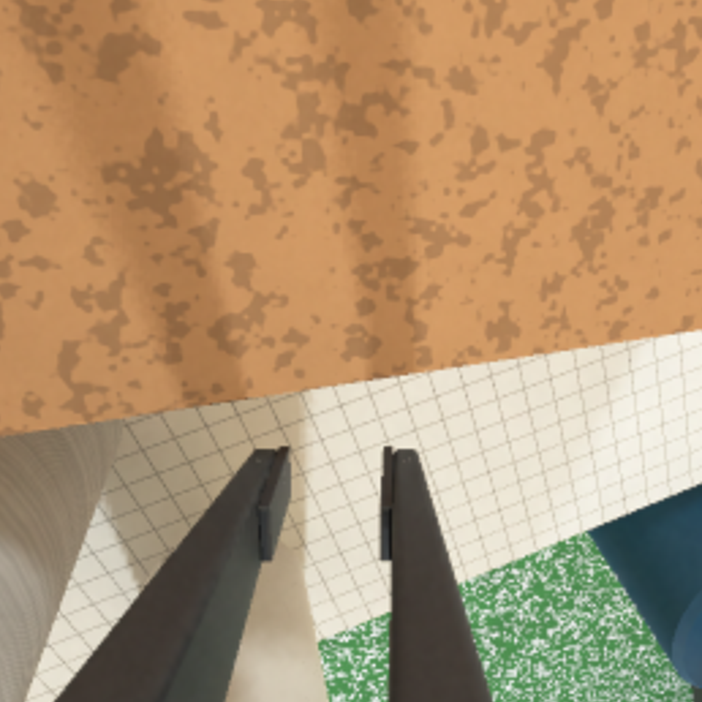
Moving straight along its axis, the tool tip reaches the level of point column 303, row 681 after 26 mm.
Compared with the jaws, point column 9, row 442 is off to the left.
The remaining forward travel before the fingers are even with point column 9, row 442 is 7 mm.
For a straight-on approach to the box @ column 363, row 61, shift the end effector 7 mm to the right and 64 mm up.
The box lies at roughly 69 mm from the camera.
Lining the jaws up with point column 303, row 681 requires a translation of 14 mm to the left and 78 mm down.
